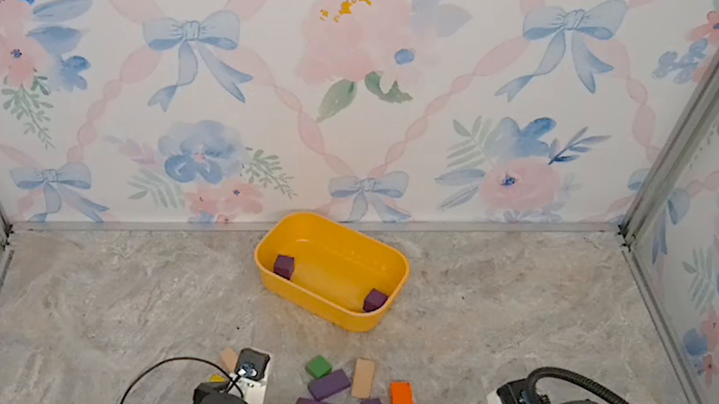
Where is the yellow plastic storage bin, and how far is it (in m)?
(337, 264), 1.166 m
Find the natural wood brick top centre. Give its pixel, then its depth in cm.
(363, 378), 102.4 cm
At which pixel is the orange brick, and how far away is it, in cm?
(402, 396), 99.5 cm
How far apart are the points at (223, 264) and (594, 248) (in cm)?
67.5
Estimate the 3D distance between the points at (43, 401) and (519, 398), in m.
0.682
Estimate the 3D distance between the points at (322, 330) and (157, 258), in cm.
33.1
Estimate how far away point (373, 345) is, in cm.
107.2
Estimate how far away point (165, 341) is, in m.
1.073
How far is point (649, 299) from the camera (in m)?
1.180
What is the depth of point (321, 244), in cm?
116.7
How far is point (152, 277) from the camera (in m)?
1.157
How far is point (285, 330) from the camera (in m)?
1.090
